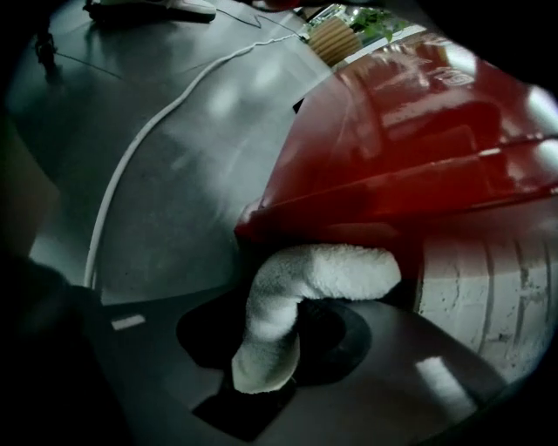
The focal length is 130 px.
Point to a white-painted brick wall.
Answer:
[479, 288]

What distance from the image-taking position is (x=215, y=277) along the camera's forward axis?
0.109m

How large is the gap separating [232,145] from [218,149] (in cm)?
2.0

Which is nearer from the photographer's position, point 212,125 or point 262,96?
point 212,125

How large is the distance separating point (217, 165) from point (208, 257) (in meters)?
0.092

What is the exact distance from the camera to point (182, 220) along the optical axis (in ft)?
0.324

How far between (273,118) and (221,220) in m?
0.196

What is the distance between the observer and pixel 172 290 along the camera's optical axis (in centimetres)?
8.3

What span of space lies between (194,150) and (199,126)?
3.3 centimetres

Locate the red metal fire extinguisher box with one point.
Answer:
(418, 148)

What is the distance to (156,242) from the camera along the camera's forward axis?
0.271 feet

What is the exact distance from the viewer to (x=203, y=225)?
11.0 centimetres

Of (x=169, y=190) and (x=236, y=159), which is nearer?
(x=169, y=190)

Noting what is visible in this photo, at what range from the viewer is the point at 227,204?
12.8 centimetres

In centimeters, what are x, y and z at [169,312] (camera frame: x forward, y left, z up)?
(7.7, 8.9, -7.7)

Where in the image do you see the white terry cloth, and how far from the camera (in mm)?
[305, 270], 81 mm

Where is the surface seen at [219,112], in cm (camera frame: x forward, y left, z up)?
(13.2, 7.4, 13.5)

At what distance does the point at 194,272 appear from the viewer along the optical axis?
0.098 meters

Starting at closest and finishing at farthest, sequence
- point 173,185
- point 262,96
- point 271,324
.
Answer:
point 271,324 < point 173,185 < point 262,96

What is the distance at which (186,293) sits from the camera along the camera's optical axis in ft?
0.294
